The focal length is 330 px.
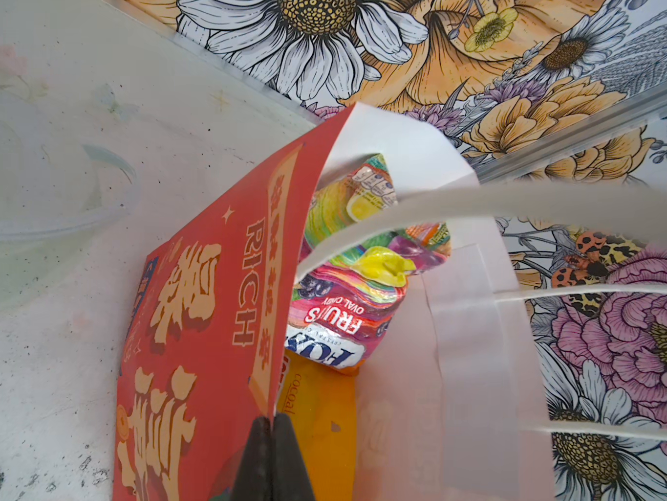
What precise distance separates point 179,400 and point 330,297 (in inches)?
3.75

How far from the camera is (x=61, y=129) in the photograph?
277 millimetres

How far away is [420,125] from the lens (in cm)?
18.4

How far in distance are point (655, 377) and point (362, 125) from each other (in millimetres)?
712

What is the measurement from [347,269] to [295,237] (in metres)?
0.09

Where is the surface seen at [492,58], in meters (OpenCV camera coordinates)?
(0.239, -0.278, 0.566)

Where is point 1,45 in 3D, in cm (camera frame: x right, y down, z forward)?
(-31.2, -18.1, 25.6)

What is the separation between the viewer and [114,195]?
0.979ft

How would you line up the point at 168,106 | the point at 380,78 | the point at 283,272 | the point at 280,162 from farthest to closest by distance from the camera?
the point at 380,78 → the point at 168,106 → the point at 280,162 → the point at 283,272

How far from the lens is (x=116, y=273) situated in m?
0.28

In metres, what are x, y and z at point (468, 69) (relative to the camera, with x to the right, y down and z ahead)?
(0.208, -0.272, 0.577)

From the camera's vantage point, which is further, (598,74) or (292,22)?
(598,74)

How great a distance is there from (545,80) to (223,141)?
548mm

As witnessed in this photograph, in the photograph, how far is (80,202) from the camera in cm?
27.4

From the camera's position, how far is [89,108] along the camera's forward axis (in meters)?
0.30

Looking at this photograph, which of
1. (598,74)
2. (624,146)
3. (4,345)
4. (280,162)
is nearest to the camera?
(280,162)

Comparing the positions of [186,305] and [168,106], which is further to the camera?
[168,106]

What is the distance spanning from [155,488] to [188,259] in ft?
0.32

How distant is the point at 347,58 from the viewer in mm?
520

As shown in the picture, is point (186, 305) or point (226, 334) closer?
point (226, 334)

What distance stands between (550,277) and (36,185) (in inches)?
33.44

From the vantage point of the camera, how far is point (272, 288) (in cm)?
10.0

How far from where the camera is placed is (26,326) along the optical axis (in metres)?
0.22
